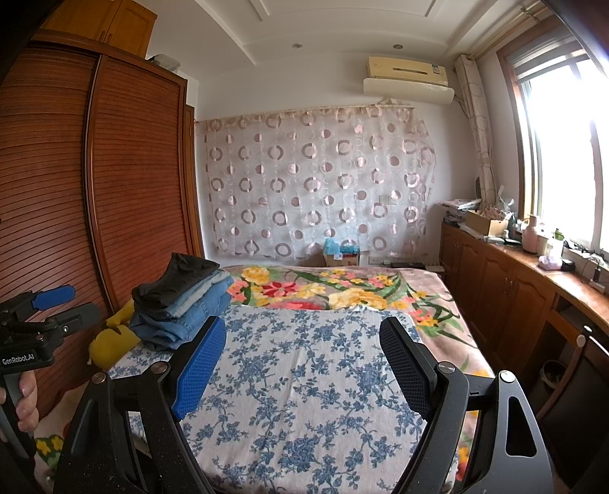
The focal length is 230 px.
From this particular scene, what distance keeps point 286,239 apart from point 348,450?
6.727 ft

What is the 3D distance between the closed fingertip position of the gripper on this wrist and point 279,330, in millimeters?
423

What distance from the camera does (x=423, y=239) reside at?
2007mm

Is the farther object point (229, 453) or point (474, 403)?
point (229, 453)

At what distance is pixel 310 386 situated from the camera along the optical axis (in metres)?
0.368

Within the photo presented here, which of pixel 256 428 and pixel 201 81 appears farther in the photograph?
pixel 201 81

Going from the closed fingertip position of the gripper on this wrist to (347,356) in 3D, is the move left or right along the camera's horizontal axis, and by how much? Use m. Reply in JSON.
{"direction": "right", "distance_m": 0.088}

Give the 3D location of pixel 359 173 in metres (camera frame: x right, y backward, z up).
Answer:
(0.502, -1.928, 0.806)

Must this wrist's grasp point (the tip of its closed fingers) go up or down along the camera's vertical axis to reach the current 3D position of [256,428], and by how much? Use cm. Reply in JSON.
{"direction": "down", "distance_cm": 20.2}

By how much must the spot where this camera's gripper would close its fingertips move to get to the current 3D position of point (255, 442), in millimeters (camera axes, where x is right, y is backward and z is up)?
(-65, -133, -211)

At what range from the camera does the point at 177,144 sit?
115.0 centimetres

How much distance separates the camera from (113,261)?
796 millimetres

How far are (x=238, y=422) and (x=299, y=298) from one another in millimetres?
909

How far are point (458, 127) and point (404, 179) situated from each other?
2.676 ft

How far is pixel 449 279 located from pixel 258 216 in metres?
1.845

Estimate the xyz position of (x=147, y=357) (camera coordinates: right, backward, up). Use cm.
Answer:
(-34.2, -42.1, -20.3)

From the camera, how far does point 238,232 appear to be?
7.489 feet

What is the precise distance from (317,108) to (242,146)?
2.563 ft

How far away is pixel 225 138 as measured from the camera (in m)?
2.013

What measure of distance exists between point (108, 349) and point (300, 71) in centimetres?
247.8

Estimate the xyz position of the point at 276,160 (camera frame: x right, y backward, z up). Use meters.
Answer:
(-0.225, -2.002, 0.953)

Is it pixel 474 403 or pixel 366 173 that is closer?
pixel 474 403

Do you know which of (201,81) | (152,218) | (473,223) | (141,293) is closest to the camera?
(141,293)

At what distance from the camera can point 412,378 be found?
80 mm

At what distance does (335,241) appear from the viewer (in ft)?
7.118

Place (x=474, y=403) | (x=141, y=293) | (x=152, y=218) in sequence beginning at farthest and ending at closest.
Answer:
(x=152, y=218) → (x=141, y=293) → (x=474, y=403)

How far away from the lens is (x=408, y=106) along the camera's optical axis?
1.632 meters
